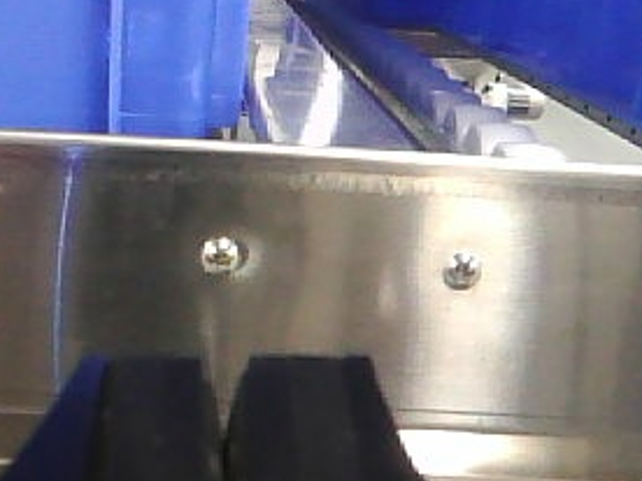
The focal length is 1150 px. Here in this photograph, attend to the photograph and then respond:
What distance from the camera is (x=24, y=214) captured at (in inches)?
10.44

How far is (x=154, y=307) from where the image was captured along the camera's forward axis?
0.270m

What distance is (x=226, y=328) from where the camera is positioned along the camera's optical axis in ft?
0.892

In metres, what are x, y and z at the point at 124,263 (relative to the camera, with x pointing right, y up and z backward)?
(-0.046, -0.006, -0.268)

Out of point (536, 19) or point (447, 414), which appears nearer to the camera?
point (447, 414)

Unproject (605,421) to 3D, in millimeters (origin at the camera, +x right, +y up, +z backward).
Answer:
(67, -43, -292)

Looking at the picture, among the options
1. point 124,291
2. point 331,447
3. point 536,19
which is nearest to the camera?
point 331,447

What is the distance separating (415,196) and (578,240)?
42 mm

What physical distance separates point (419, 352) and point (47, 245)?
0.300 feet

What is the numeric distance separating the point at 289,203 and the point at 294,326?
0.095ft

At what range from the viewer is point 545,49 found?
52.8 cm

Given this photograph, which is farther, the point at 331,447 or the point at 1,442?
the point at 1,442

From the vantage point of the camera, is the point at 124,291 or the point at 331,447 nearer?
the point at 331,447

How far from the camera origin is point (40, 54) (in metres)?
0.285

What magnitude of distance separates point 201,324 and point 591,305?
3.67 inches

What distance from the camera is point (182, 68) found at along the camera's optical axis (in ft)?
0.949

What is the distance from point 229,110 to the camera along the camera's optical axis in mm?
305

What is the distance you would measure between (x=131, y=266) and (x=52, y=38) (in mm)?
64

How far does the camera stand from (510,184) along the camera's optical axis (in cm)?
27.7

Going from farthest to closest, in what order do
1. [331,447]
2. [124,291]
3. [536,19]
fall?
1. [536,19]
2. [124,291]
3. [331,447]

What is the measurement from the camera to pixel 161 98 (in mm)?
291

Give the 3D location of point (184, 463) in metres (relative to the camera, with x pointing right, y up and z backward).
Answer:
(-0.011, -0.018, -0.095)

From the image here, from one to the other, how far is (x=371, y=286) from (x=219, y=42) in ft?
0.246
